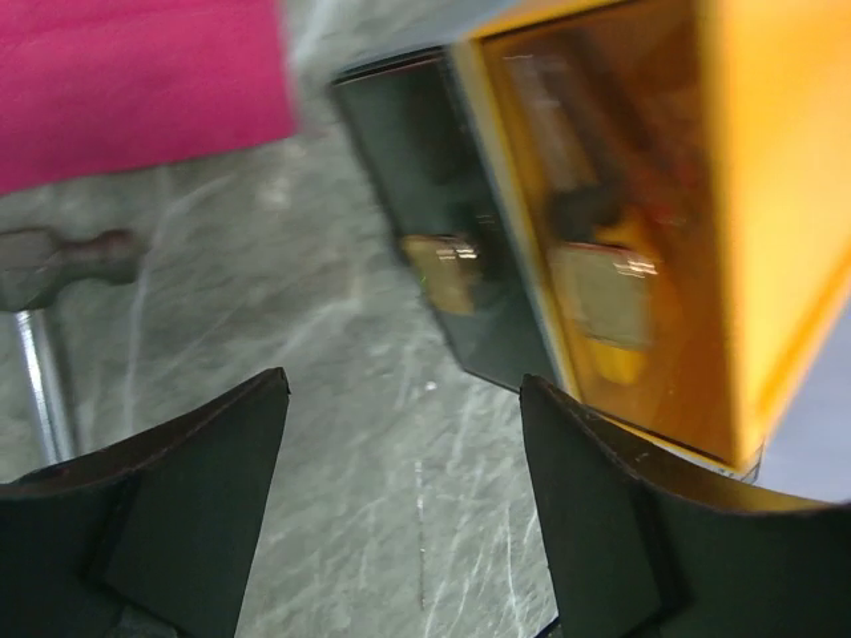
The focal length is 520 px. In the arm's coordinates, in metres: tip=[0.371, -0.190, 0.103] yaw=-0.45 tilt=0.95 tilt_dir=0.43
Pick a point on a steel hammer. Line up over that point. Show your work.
Steel hammer: pixel (47, 306)
Where the gripper would land: (269, 331)
Offset right in the image ≈ -0.074 m
Offset up in the image ≈ 0.021 m
Image right, in the arm's axes = (cos(yaw), sin(yaw)) = (cos(-0.45), sin(-0.45)) = (0.900, -0.435)
Image up, in the arm's axes = (-sin(yaw), cos(yaw)) = (0.435, 0.900)
Move = offset right × image right + offset up × image up = -0.074 × (0.900, -0.435) + 0.021 × (0.435, 0.900) = (-0.057, 0.051) m
Goal = tip + move = (0.371, -0.190) + (-0.057, 0.051) = (0.314, -0.139) m
Distance to move = √((-0.057)² + 0.051²) = 0.076 m
Lined up before the move (within 0.02 m)? 0.076 ≥ 0.02, so no
